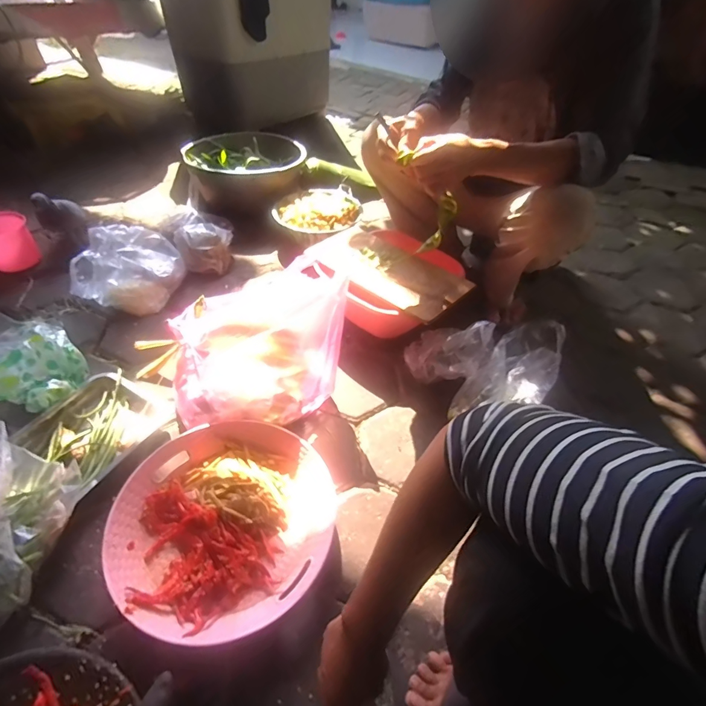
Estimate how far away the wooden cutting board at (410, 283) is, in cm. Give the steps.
Endpoints: (348, 241), (455, 302)
Physical span: about 29.3 cm
Span in pixels = sqrt((455 - 348)^2 + (302 - 241)^2) = 123 px
Focal length: about 390 px
Distance = focal length * physical span / span in pixels = 390 * 29.3 / 123 = 92.9 cm
